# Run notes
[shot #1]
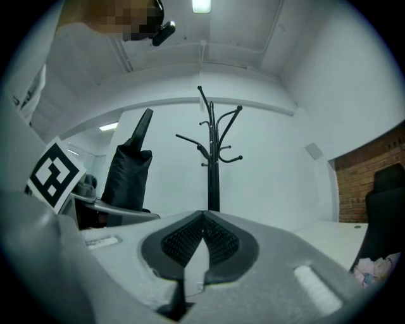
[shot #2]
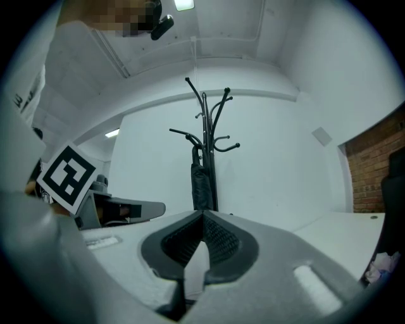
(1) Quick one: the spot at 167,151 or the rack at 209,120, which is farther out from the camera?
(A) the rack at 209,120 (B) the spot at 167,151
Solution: B
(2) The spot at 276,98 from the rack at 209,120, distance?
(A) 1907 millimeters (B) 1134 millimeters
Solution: B
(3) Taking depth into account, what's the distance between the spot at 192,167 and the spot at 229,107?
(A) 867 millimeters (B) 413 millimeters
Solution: A
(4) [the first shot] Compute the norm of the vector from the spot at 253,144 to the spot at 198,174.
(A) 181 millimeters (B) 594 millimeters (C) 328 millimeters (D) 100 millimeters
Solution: B
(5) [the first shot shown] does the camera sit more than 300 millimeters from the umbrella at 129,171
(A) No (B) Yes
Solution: A
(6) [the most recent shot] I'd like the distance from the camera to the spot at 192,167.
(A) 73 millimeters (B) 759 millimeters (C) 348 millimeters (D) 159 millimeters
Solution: C
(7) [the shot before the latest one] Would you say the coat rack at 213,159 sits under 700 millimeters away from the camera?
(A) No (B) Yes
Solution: B
